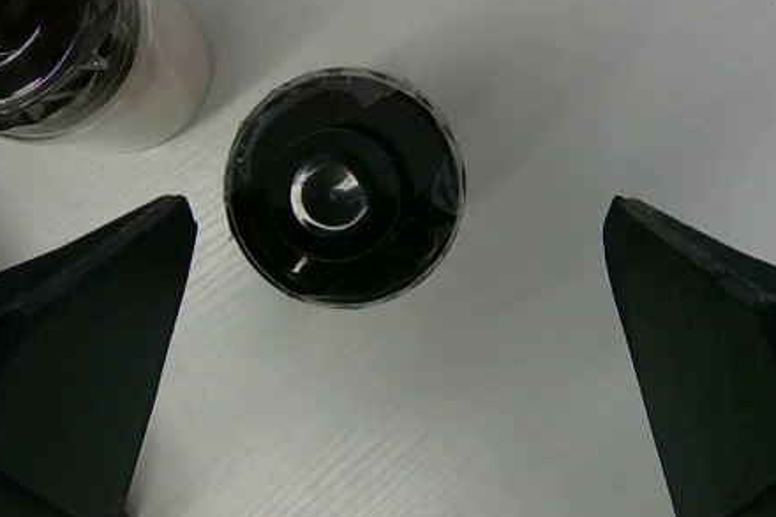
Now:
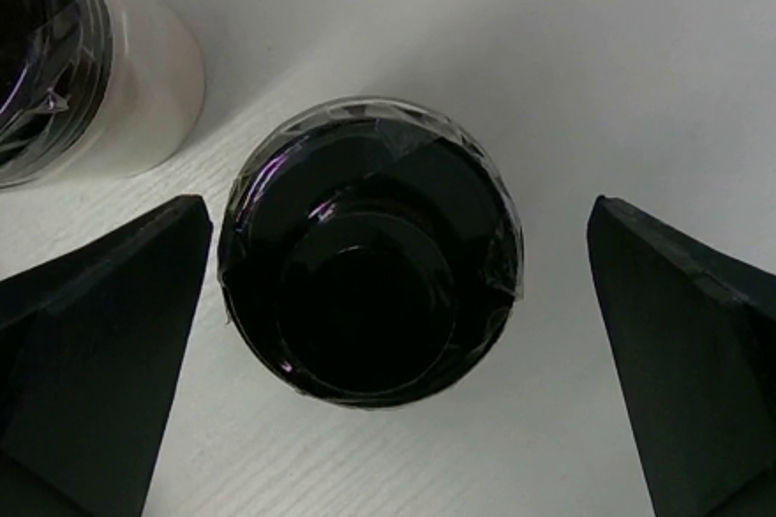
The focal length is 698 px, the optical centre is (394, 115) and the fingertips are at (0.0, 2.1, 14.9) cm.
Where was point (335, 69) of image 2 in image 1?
[326, 58]
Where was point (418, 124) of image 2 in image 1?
[382, 81]
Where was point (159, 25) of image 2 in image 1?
[174, 15]
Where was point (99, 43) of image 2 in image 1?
[131, 19]
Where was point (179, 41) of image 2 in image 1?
[189, 30]
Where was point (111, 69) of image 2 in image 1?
[138, 43]
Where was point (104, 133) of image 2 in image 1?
[127, 100]
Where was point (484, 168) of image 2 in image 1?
[432, 116]
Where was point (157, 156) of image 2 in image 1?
[168, 131]
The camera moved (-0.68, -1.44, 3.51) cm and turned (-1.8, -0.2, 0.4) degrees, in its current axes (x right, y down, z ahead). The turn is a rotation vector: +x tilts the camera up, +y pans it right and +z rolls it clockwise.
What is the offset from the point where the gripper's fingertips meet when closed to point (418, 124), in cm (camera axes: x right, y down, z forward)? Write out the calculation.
Same point in image 1: (382, 81)
Lens distortion: small
Without the rotation = (382, 81) rotated by (1.8, 0.2, -0.4) degrees = (384, 59)
Shift in y = 59 - 124 = -65 px
Pixels from centre = 59 - 115 = -56 px
Depth = (focal length * move down - pixels from centre * move ahead) / shift = (698 * (-1.44) - (-56) * 3.51) / (-65) = (-1005.12 - (-196.56)) / (-65) = -808.56 / (-65) = 12.4 cm
Right of the camera = (x - centre x) * depth / focal length = (418 - 394) * 12.4 / 698 = 0.4 cm
Down from the camera = (y - centre y) * depth / focal length = (124 - 115) * 12.4 / 698 = 0.2 cm
Offset = (right, down, depth) - fingertips = (0.4, 0.2, 12.4) - (0.0, 2.1, 14.9) = (0.4, -1.9, -2.5) cm
Between the fingers? no
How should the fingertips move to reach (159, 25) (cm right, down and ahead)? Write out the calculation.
Same point in image 1: (174, 15)
Lens distortion: small
Without the rotation = (174, 15) rotated by (1.8, 0.2, -0.4) degrees = (175, -6)
Shift in y = -6 - 25 = -31 px
Pixels from centre = -6 - 115 = -121 px
Depth = (focal length * move down - pixels from centre * move ahead) / shift = (698 * (-1.44) - (-121) * 3.51) / (-31) = (-1005.12 - (-424.71)) / (-31) = -580.41 / (-31) = 18.7 cm
Right of the camera = (x - centre x) * depth / focal length = (159 - 394) * 18.7 / 698 = -6.3 cm
Down from the camera = (y - centre y) * depth / focal length = (25 - 115) * 18.7 / 698 = -2.4 cm
Offset = (right, down, depth) - fingertips = (-6.3, -2.4, 18.7) - (0.0, 2.1, 14.9) = (-6.3, -4.5, 3.8) cm
Between the fingers? no
